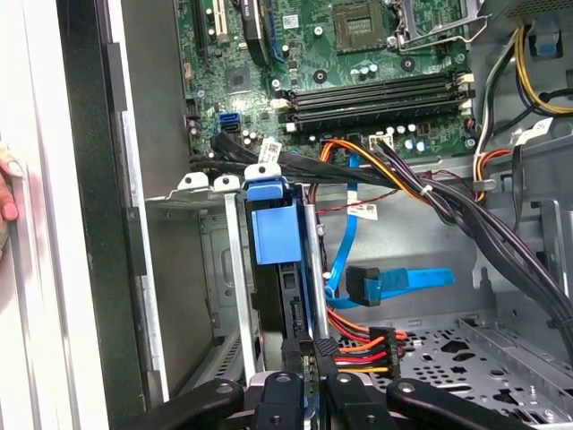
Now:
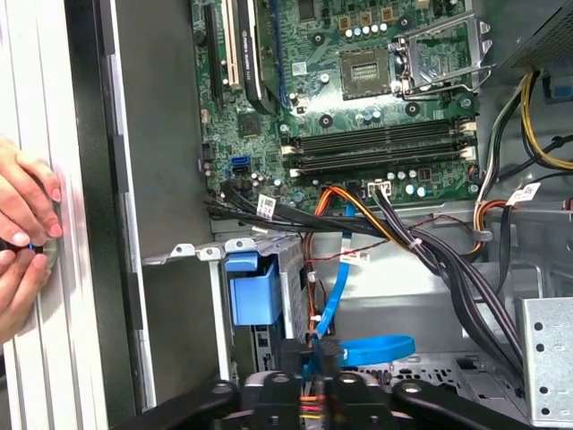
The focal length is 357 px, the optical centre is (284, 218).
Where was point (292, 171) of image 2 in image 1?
[288, 125]
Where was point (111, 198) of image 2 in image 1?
[107, 115]
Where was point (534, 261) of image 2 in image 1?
[548, 197]
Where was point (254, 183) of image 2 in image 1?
[246, 141]
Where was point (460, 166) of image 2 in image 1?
[456, 121]
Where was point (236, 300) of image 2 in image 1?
[259, 235]
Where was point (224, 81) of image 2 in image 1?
[210, 32]
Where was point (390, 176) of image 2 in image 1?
[390, 130]
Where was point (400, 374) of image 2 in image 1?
[406, 337]
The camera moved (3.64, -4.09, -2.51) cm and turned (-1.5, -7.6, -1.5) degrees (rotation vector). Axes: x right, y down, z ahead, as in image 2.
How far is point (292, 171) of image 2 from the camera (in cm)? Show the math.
Same point in image 1: (288, 125)
Lens distortion: small
With the camera's turn undone = (288, 125) rotated by (1.5, 7.6, 1.5) degrees = (339, 115)
Disparity in y = 115 - 171 = -56 px
Pixels from centre = 115 - 218 = -103 px
Depth = (focal length × move down - pixels from centre × move ahead) / disparity = (357 × (-4.09) - (-103) × (-2.51)) / (-56) = (-1460.13 - 258.53) / (-56) = -1718.66 / (-56) = 30.7 cm
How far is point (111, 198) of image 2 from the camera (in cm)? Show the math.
Same point in image 1: (107, 115)
Lens distortion: small
With the camera's turn undone = (107, 115) rotated by (1.5, 7.6, 1.5) degrees = (164, 107)
Disparity in y = 107 - 198 = -91 px
Pixels from centre = 107 - 218 = -111 px
Depth = (focal length × move down - pixels from centre × move ahead) / disparity = (357 × (-4.09) - (-111) × (-2.51)) / (-91) = (-1460.13 - 278.61) / (-91) = -1738.74 / (-91) = 19.1 cm
